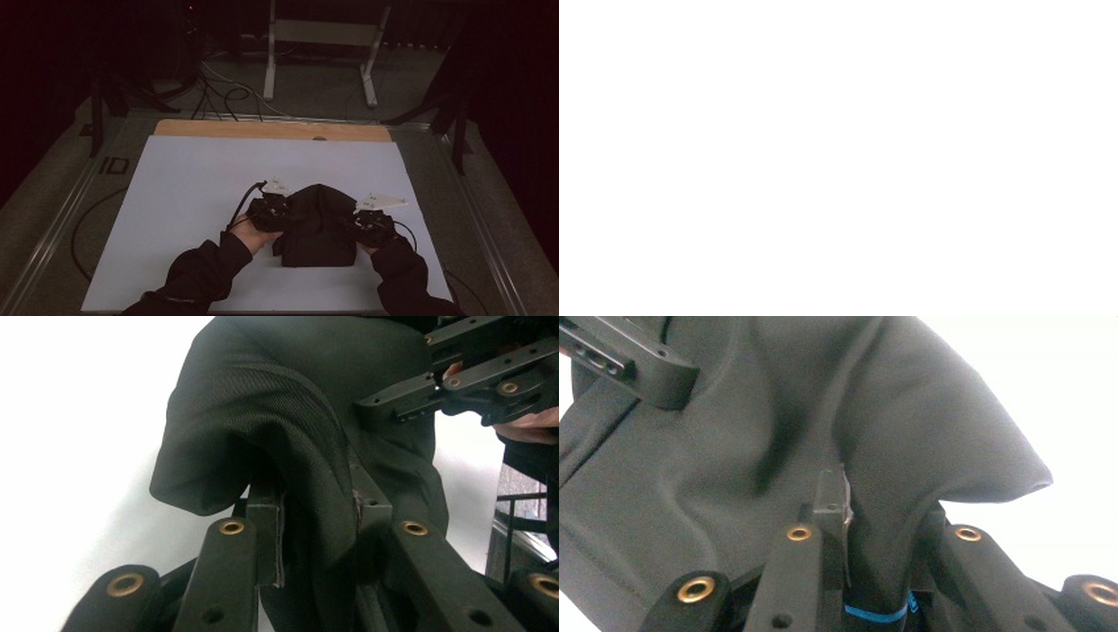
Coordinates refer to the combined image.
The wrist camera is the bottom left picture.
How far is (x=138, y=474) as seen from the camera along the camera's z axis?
0.21m

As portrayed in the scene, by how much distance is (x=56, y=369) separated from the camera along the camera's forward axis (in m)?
0.23

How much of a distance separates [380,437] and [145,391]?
199mm

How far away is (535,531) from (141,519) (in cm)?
139.8

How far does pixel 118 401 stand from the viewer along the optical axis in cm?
23.4

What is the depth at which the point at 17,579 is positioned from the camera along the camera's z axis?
15.9 cm

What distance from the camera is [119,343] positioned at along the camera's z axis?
0.27 metres

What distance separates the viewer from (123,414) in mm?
230

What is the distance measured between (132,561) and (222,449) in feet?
0.43

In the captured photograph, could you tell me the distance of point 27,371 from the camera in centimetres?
22.8

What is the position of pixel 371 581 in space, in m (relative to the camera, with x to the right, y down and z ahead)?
(0.026, 0.031, 0.082)

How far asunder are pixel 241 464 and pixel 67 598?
143 millimetres

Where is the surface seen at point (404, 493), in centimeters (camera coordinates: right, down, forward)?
(7.4, 1.1, 17.0)

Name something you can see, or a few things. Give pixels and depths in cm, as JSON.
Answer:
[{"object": "black cloth", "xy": [277, 415], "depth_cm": 7.8}]

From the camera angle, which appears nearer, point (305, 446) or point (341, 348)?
point (305, 446)

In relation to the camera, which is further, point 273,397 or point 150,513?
point 150,513

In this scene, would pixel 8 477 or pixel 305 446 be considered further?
pixel 8 477

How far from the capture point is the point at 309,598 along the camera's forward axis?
86 millimetres
